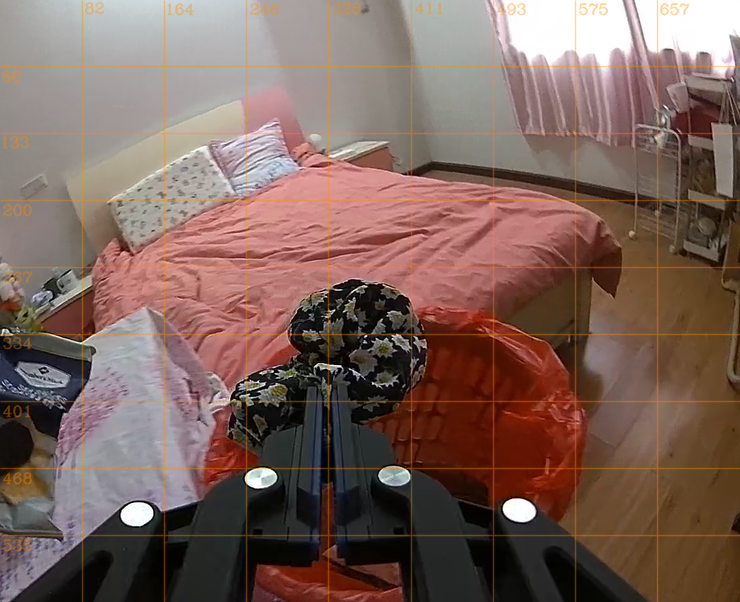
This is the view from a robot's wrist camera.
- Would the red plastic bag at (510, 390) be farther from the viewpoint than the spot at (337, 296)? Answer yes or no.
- Yes
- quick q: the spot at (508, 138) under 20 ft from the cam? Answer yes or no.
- Yes
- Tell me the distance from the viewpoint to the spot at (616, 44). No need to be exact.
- 5 ft
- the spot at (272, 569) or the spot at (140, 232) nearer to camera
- The spot at (272, 569)
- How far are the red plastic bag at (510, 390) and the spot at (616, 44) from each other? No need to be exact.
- 7 ft
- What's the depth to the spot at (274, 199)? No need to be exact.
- 6 ft
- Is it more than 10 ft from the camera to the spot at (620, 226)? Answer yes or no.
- No
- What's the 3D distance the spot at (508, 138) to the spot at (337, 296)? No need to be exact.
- 9 ft
